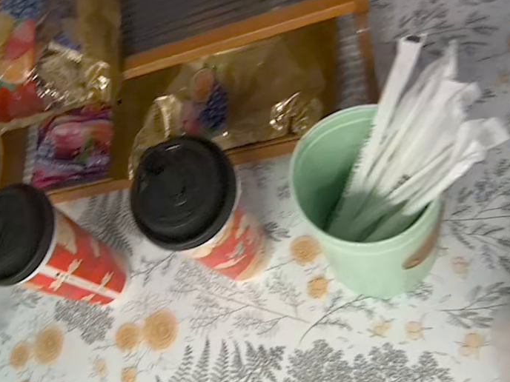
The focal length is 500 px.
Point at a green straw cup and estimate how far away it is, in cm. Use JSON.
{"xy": [382, 269], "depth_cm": 38.3}
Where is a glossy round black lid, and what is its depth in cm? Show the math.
Pixel: (184, 179)
Edge pixels: (171, 249), (195, 138)
Span in pixels = sqrt((195 - 171)^2 + (249 - 138)^2) = 114 px
Physical span ≈ 8.3 cm
Distance from the camera = focal length * physical span / span in pixels = 500 * 8.3 / 114 = 36.4 cm
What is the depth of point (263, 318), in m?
0.505
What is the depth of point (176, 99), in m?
0.567
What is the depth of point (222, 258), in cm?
43.6
